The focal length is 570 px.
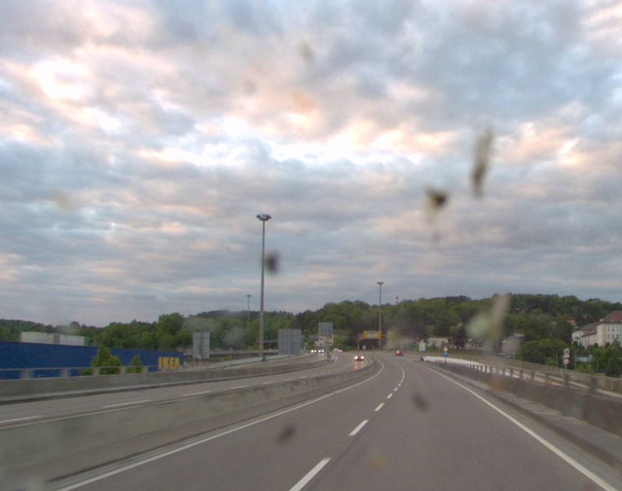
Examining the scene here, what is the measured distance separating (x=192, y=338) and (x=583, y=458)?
258 ft

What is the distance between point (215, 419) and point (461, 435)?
21.5 ft

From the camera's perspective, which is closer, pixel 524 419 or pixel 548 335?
pixel 524 419

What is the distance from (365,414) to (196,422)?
4.60m

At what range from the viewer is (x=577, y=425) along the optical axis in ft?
33.5

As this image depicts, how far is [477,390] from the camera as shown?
1031 inches

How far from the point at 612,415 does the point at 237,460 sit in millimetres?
6462

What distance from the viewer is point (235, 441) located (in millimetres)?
11094

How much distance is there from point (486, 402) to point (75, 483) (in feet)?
47.7

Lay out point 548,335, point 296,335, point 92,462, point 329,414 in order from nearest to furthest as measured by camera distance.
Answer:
point 92,462
point 329,414
point 548,335
point 296,335

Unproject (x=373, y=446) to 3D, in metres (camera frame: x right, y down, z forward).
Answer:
(1.12, 3.47, 9.70)

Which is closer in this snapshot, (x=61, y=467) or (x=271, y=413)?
(x=61, y=467)

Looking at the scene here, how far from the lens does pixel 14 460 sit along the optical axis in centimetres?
839

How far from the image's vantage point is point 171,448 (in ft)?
34.4

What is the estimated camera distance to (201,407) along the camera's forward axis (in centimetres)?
1464

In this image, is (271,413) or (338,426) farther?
(271,413)

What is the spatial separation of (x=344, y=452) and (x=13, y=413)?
12.4 meters

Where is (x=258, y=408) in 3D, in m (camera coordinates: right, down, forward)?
(-1.55, 4.99, 17.98)

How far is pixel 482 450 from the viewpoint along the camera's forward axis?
887 cm

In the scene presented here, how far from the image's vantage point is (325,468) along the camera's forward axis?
7894 mm

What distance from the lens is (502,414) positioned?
48.1ft

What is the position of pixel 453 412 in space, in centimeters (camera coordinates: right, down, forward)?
(418, 471, 1580)

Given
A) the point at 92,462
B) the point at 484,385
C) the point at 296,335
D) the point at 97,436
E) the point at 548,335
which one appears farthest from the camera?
the point at 296,335
